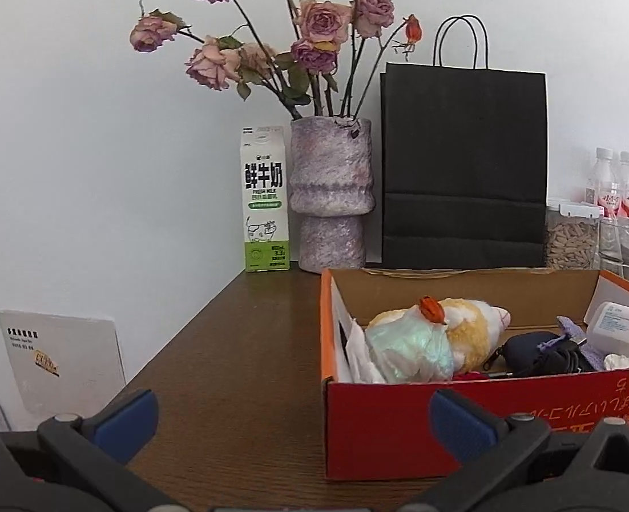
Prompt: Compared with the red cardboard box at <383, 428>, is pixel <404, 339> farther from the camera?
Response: Yes

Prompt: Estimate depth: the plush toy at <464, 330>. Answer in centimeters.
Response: ~29.4 centimeters

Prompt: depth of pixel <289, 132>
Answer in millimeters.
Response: ~672 millimeters

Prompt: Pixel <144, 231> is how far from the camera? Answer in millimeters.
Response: ~806 millimeters

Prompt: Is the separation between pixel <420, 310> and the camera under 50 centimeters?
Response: Yes

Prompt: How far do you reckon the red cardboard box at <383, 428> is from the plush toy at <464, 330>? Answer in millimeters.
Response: ~116 millimeters

